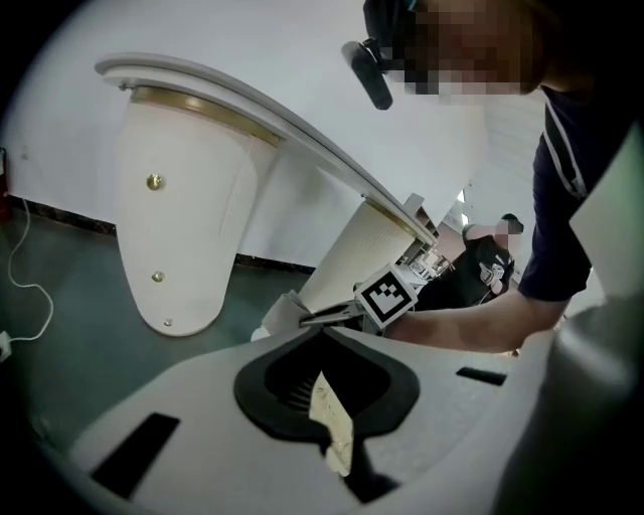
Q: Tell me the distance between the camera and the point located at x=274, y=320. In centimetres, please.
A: around 27.6 cm
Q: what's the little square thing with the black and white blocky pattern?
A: it's a printed square marker tag, like the ones used for tracking.
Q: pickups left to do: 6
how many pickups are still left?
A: there are 6 pickups left.
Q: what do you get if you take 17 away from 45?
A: it's 28
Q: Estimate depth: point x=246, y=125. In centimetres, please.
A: around 19.9 cm
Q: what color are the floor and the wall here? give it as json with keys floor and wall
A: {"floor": "dark green", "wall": "white"}
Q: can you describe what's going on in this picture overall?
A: it's a tilted wide-angle view of a room with white walls, a dark green floor and some pale curved furniture. a person in a dark short-sleeved shirt is reaching in close to the camera, and another person in a black top is further back. their faces are pixelated.
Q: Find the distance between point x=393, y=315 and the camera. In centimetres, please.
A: around 18.9 cm
